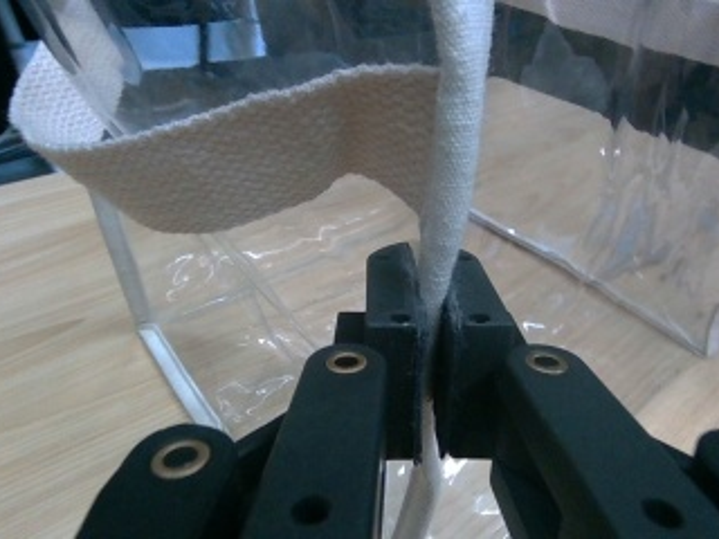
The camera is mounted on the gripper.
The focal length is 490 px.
- the white fabric strap at x=452, y=144 distance from lens: 75 millimetres
- distance from camera to point x=333, y=216: 375 millimetres
- point x=704, y=400 camera distance: 245 millimetres
- depth of point x=1, y=376: 252 millimetres
- point x=28, y=508 z-depth: 200 millimetres
- depth reading for point x=64, y=463: 215 millimetres
- point x=317, y=329 camera range: 282 millimetres
